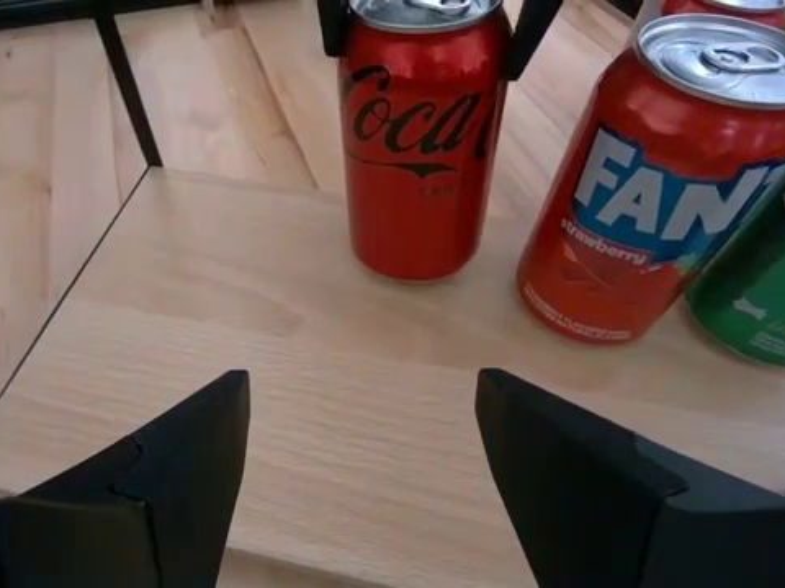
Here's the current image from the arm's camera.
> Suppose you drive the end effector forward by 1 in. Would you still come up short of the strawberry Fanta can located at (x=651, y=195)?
Yep.
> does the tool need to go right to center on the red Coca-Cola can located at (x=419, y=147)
Yep.
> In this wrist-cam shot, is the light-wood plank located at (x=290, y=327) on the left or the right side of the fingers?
left
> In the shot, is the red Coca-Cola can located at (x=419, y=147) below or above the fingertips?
Above.
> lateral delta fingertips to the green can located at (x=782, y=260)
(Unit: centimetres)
16.3 to the right
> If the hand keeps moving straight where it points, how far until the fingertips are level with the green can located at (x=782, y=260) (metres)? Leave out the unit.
0.095
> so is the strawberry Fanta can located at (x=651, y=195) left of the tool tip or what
Nope.
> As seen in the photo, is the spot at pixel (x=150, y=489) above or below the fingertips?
Below.
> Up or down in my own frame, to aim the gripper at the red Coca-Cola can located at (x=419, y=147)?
up
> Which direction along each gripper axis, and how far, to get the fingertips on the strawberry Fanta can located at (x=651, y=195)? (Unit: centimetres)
9.7 to the right, 2.7 up, 7.7 forward
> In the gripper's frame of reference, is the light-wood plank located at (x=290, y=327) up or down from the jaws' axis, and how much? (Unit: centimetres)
4.4 down
